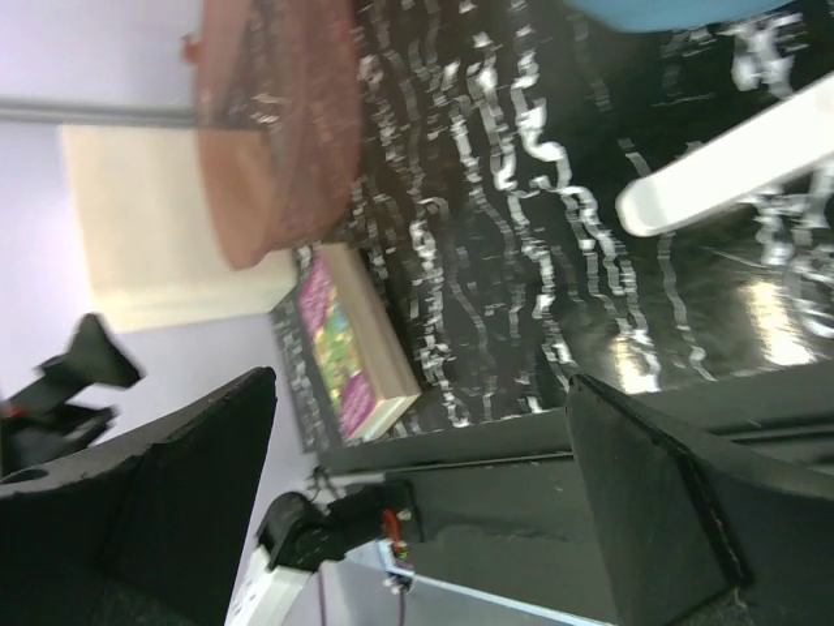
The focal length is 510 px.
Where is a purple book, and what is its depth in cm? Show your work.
Location: (329, 329)
Endpoints: (309, 271), (363, 430)
Span in pixels = √((363 - 309)² + (430 - 271)²) = 168 px
Actual span ≈ 20.4 cm
Depth = focal length × actual span / span in pixels = 510 × 20.4 / 168 = 61.9 cm
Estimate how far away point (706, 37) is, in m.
0.26
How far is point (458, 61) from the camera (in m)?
0.41
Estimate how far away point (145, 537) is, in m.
0.08
